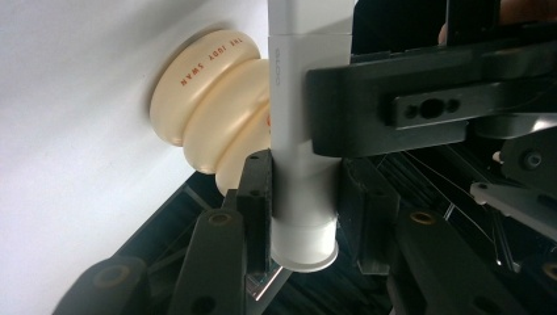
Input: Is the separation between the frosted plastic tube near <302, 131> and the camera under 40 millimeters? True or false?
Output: False.
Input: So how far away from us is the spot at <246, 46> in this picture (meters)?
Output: Around 0.195 meters.
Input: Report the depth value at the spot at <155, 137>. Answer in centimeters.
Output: Around 24.6 centimeters.
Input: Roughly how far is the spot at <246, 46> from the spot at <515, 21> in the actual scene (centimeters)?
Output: Around 14.4 centimeters.
